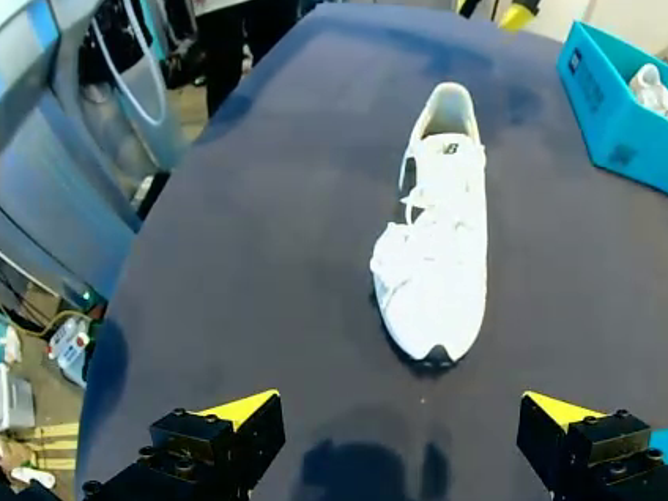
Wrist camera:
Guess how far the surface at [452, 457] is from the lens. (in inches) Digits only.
9.5
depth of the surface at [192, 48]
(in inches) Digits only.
80.7
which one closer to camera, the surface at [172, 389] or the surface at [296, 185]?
surface at [172, 389]
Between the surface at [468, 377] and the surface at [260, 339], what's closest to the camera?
surface at [468, 377]
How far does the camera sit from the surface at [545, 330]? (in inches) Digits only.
11.3
